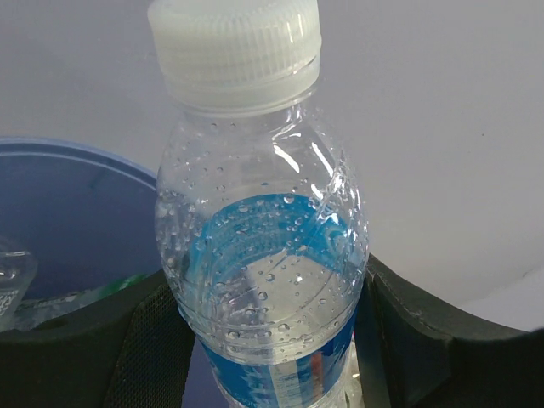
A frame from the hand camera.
Which one's nearer, the surface at <137, 339> or the surface at <70, 171>?

the surface at <137, 339>

Depth ordering question: the surface at <180, 388> in front of the surface at <63, 280> relative to the camera? True or false?

true

depth from camera for the surface at <19, 63>
Round it.

13 inches

For this image, determine the depth of the surface at <409, 256>. Round it.

27 inches

